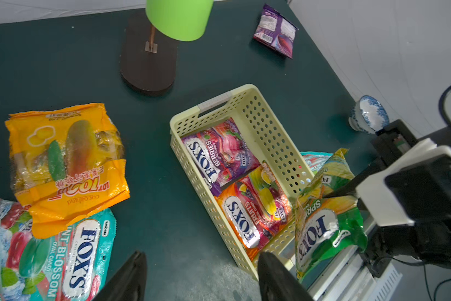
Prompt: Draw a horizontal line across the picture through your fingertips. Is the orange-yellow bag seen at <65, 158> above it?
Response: Yes.

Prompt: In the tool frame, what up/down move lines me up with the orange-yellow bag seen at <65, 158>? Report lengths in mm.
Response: Down 34 mm.

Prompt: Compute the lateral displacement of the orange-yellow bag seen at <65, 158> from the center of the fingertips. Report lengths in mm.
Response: Left 202 mm.

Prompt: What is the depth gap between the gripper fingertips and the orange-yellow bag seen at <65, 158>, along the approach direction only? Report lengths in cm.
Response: 17.9 cm.

